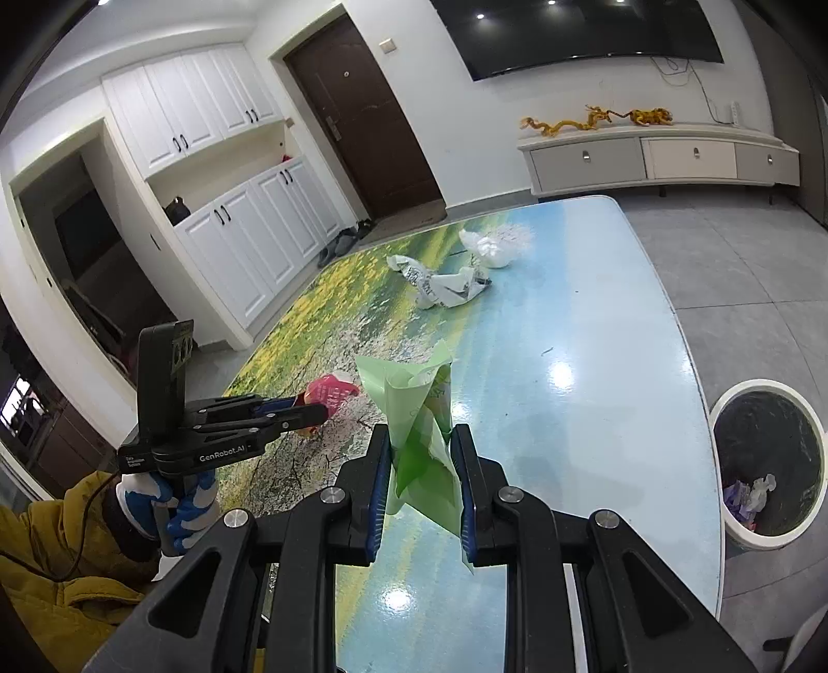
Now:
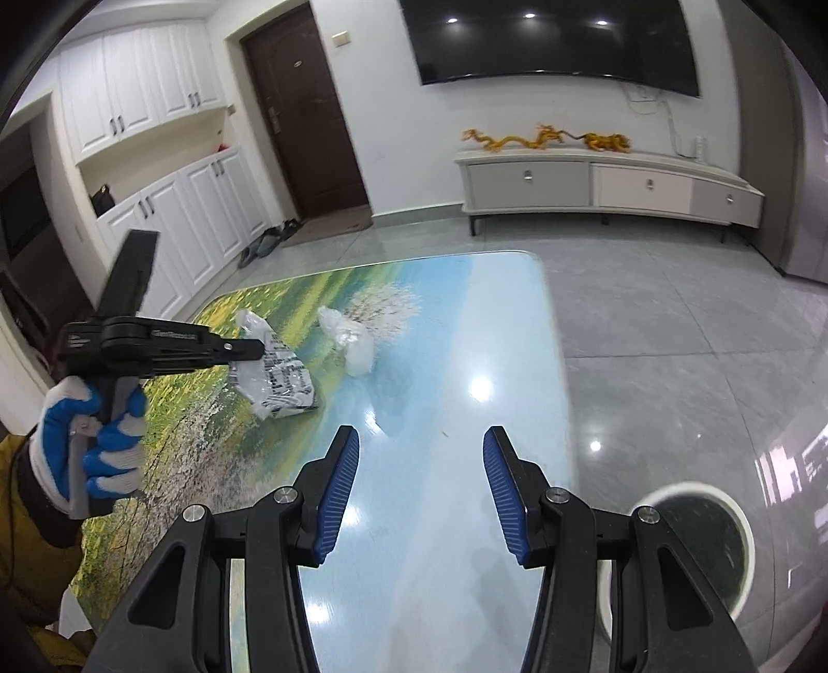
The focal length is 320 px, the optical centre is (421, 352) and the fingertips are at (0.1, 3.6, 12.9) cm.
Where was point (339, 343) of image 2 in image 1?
[479, 254]
